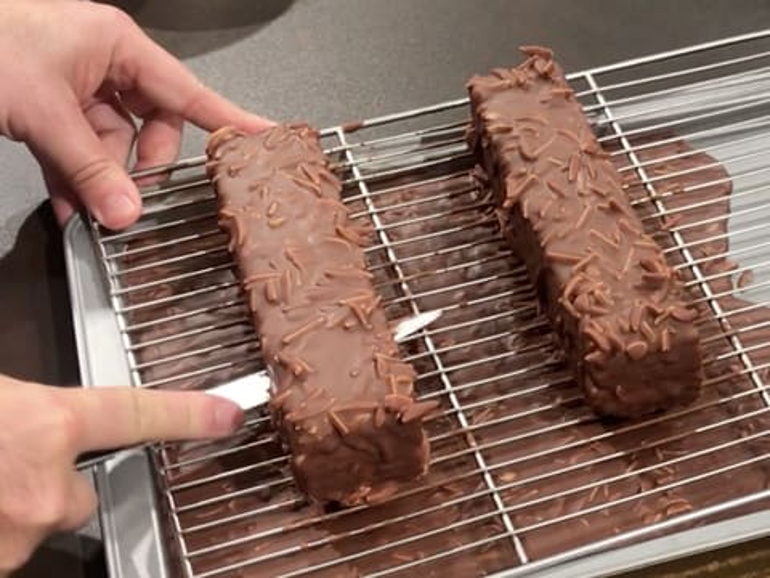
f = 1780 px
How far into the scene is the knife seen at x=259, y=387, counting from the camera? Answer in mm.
734 mm.

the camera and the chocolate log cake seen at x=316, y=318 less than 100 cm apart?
Yes.

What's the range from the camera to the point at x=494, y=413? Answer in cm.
74.0 cm.

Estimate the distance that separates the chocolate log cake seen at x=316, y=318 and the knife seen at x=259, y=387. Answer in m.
0.044 m.

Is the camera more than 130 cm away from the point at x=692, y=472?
No.

